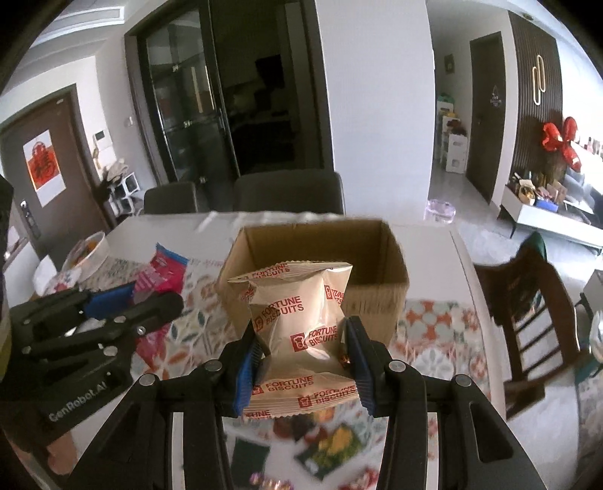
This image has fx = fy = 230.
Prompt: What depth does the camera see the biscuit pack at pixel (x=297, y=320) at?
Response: I'd estimate 10 cm.

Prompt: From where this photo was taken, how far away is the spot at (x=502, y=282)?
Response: About 47 cm from the camera.

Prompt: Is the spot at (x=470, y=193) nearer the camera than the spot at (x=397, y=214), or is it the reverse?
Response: The spot at (x=397, y=214) is closer.

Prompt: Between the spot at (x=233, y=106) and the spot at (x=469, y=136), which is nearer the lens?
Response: The spot at (x=233, y=106) is in front.

